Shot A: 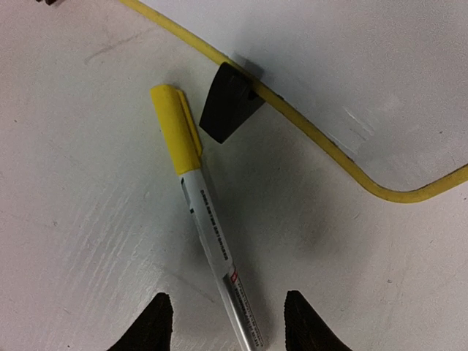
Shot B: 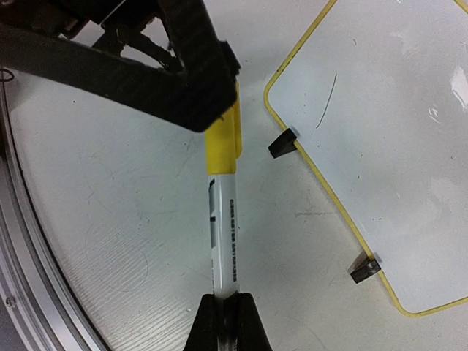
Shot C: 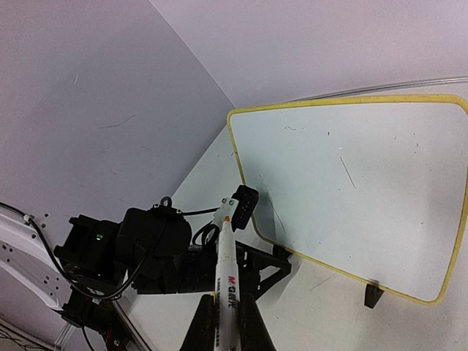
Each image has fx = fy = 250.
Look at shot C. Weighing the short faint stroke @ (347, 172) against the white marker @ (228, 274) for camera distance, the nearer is the white marker.
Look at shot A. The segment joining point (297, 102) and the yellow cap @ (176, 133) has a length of two inches.
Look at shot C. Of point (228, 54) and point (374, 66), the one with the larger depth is point (228, 54).
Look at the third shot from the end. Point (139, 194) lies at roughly four inches from the camera.
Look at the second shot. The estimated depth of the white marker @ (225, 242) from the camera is three inches.
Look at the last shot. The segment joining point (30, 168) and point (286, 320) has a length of twenty-seven inches.
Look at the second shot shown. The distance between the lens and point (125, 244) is nine inches.
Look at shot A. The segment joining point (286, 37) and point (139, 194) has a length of four inches.
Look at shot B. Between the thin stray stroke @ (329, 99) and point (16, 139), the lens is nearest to the thin stray stroke @ (329, 99).
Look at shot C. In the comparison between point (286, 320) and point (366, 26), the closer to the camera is point (286, 320).
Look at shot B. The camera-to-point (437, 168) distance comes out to six inches.
